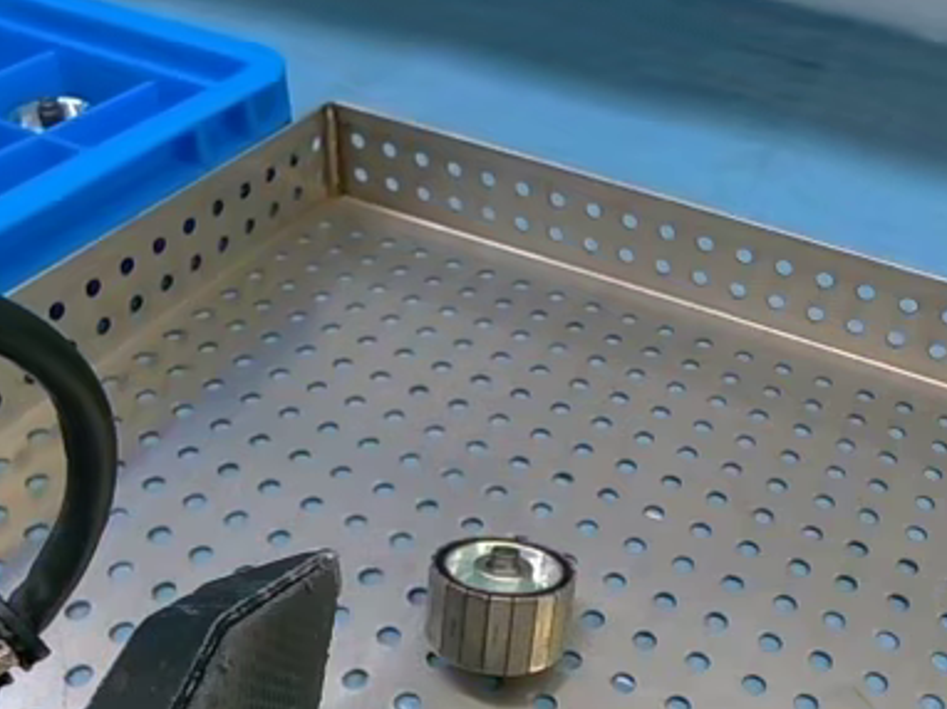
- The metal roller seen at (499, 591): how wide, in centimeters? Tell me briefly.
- Width-wise, the metal roller seen at (499, 591) comes in at 3.4 centimeters.
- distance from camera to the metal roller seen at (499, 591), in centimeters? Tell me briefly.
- In camera coordinates, the metal roller seen at (499, 591) has a depth of 23.1 centimeters.
